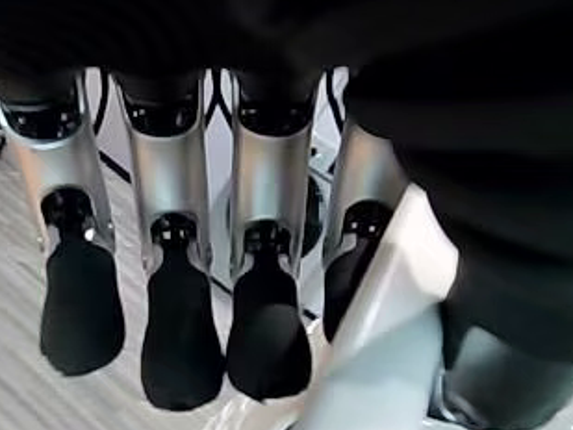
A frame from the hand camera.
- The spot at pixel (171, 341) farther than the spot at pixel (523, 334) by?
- 2.5 centimetres.
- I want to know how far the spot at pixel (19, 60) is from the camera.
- 8.2 centimetres.
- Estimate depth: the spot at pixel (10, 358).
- 114.2 centimetres.
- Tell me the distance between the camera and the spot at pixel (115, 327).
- 11.3 centimetres.
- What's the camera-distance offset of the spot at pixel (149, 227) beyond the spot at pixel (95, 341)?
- 2.0 centimetres.
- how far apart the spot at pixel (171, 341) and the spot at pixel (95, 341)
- 1.5 centimetres.
